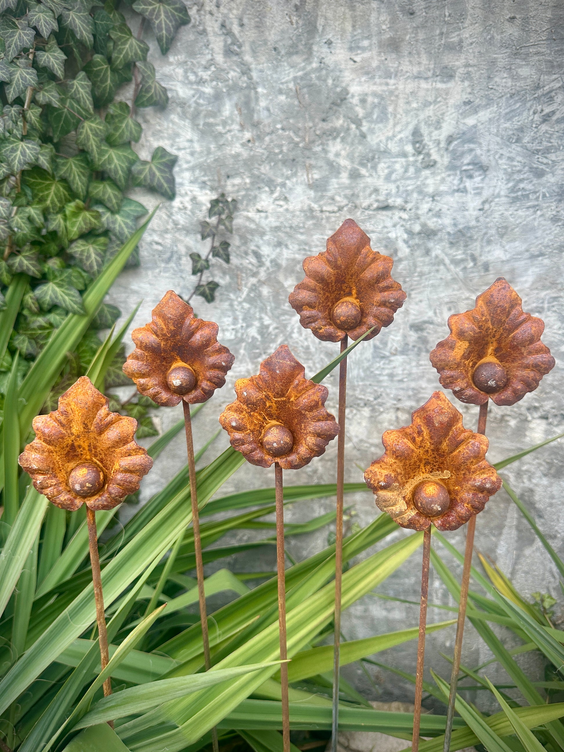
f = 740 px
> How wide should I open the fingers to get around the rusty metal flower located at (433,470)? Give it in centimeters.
7.3 centimeters
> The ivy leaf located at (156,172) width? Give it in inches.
1.8 inches
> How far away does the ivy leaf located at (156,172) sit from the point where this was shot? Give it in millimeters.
705 millimeters
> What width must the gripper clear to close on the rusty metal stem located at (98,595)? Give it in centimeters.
0.6 centimeters
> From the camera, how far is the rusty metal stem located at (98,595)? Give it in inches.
18.0 inches
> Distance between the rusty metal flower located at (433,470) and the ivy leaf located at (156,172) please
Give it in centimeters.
41.8 centimeters
